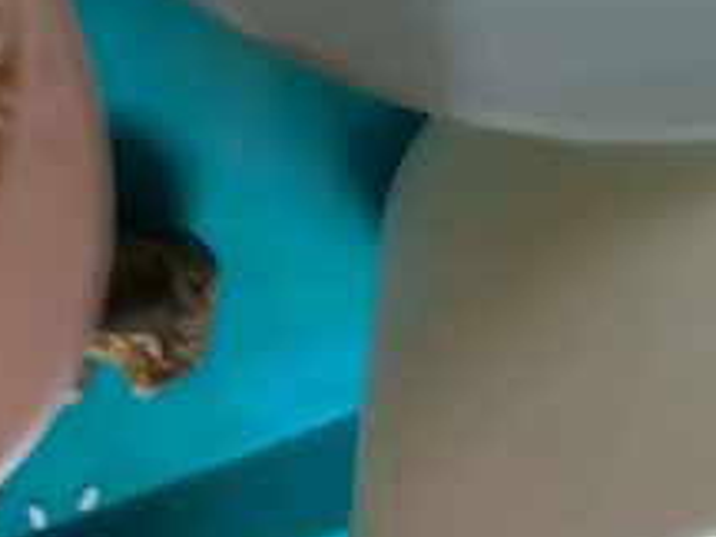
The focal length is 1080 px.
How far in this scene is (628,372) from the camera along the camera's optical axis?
79mm

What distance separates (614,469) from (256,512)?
11.9 centimetres

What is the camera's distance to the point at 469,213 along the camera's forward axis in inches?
4.31

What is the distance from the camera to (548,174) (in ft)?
0.346

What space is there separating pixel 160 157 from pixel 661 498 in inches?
3.50

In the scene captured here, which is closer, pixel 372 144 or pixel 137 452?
pixel 372 144

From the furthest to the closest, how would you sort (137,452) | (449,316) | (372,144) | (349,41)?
1. (137,452)
2. (372,144)
3. (449,316)
4. (349,41)

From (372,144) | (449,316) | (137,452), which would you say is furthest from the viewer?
(137,452)

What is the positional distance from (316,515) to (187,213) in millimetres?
62

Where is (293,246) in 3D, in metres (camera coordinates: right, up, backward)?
(-0.009, 0.003, -0.153)

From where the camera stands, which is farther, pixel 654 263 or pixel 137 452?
pixel 137 452

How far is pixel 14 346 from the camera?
0.103 metres

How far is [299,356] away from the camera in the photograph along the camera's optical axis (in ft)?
0.554

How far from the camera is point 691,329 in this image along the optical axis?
0.080 m

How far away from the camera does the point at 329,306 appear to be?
0.162m

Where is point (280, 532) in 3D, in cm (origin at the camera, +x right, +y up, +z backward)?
(-1.3, -4.4, -18.1)

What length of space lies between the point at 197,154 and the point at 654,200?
0.065 metres

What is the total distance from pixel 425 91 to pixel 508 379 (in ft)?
0.078

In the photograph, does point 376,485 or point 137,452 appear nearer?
point 376,485

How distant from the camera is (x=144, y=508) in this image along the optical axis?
18.5 cm

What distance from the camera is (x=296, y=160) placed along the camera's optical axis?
143mm

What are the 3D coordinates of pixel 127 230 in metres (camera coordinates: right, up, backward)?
(-0.031, 0.005, -0.144)

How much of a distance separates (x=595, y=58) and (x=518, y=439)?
3.2 cm
